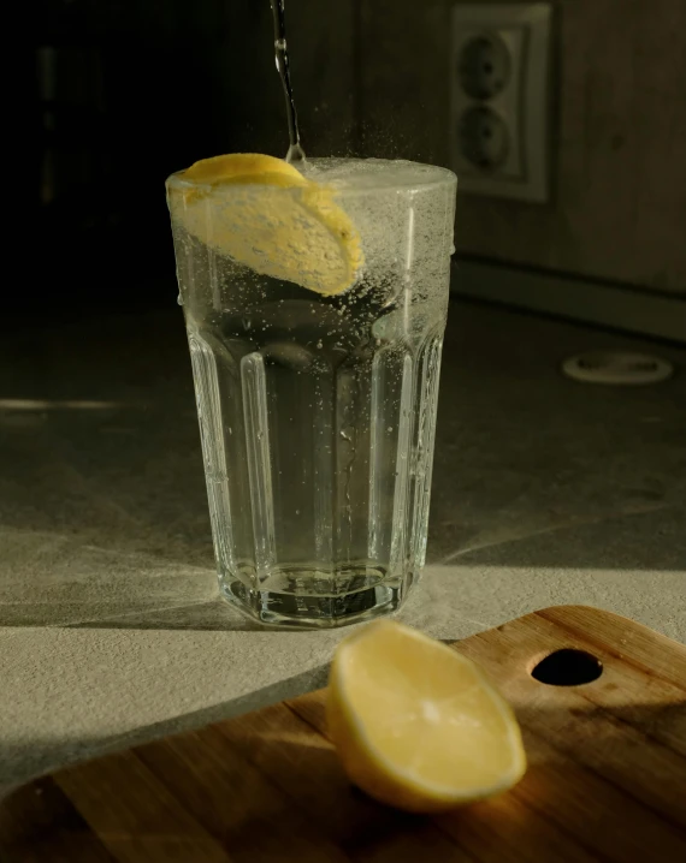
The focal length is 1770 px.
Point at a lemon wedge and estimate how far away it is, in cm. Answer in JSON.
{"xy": [420, 721], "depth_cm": 46.4}
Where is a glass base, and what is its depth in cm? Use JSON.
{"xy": [315, 600], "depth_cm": 58.0}
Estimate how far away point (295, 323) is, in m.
0.548
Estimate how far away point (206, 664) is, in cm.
56.1
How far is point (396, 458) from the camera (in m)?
0.581
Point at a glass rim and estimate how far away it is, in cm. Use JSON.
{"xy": [338, 183], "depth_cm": 53.1}
